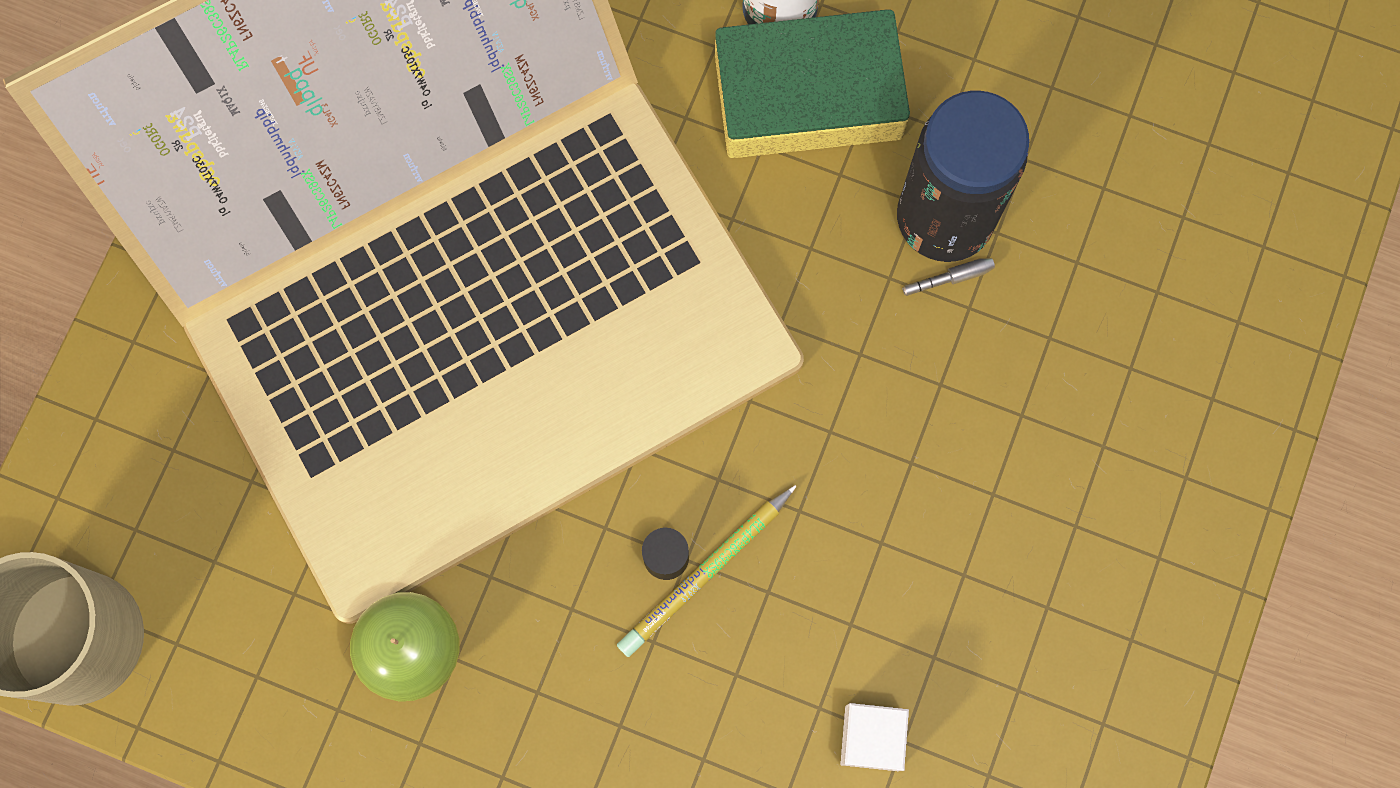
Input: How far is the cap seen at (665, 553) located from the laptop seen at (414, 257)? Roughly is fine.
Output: 24 centimetres.
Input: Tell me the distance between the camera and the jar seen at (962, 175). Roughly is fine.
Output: 92 centimetres.
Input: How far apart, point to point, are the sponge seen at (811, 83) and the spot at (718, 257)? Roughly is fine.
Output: 12 centimetres.
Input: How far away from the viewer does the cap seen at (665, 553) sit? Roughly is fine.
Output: 98 centimetres.
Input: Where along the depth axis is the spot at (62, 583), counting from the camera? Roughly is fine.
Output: 100 centimetres.
